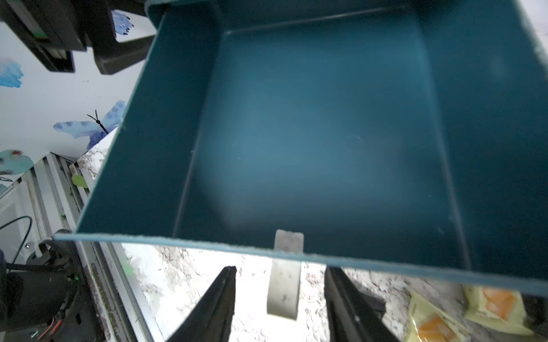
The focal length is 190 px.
Operator: remaining gripper advance to the drawer at (311, 133)? Report lengths in mm. Use a full sentence.
Robot: To be level with the drawer at (311, 133), the gripper must still advance 73 mm.
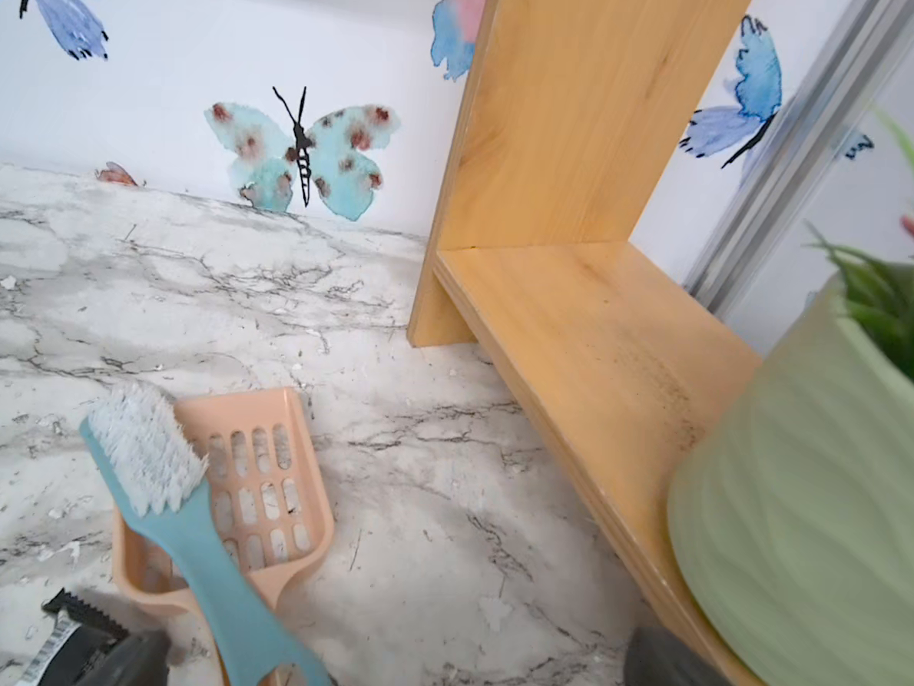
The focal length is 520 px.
Operator: remaining gripper advance to the peach scoop at (269, 488)? Report lengths in mm. Use a full sentence.
Robot: To be level with the peach scoop at (269, 488), the gripper must still advance 145 mm.
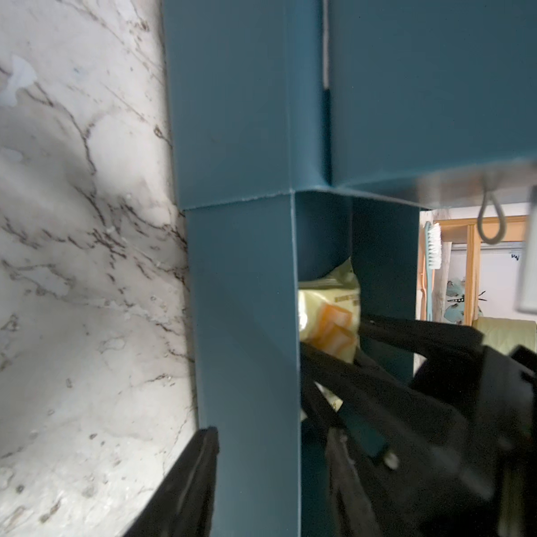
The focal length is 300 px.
Operator: remaining gripper advance to the pale yellow cookie packet at (331, 320)? Report lengths in mm. Use a full sentence.
Robot: To be level with the pale yellow cookie packet at (331, 320), the gripper must still advance 67 mm.
